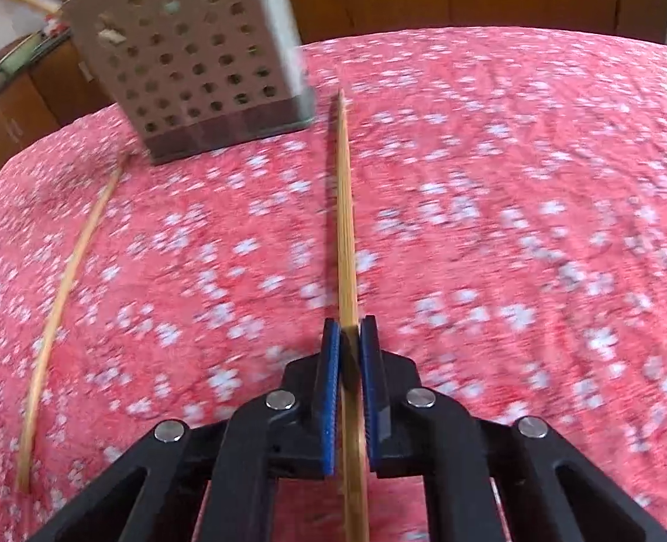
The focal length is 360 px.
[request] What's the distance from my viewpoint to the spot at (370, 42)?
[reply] 27.9cm
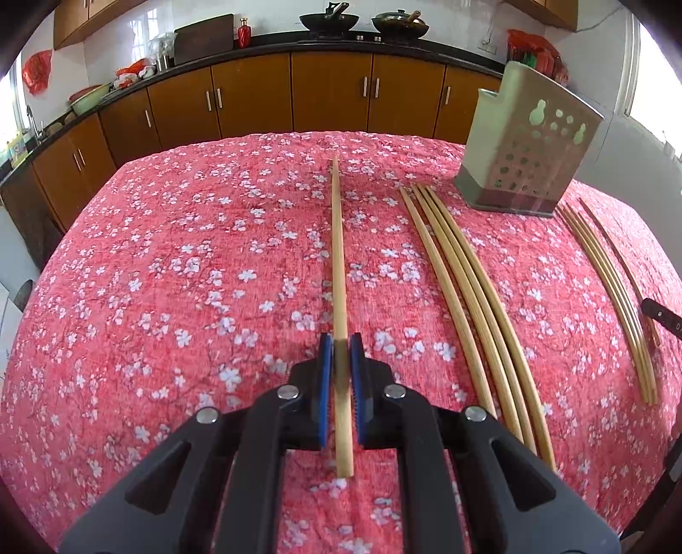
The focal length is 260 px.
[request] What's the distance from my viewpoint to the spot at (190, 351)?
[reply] 12.1cm
